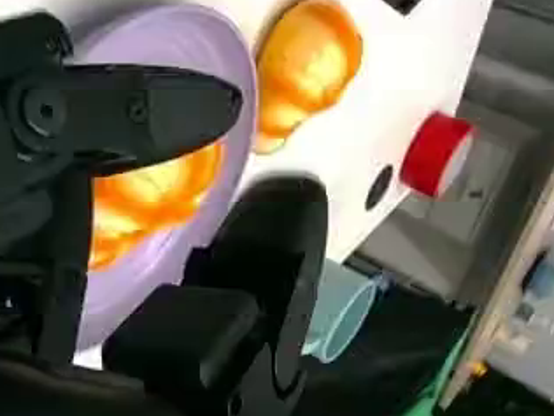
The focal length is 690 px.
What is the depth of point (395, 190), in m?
0.81
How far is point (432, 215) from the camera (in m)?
2.12
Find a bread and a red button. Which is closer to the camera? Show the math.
Bread: pixel (148, 195), depth ≈ 32.3 cm
Red button: pixel (439, 155), depth ≈ 75.6 cm
Depths: 32.3 < 75.6
Closer to the camera: bread
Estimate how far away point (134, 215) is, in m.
0.33
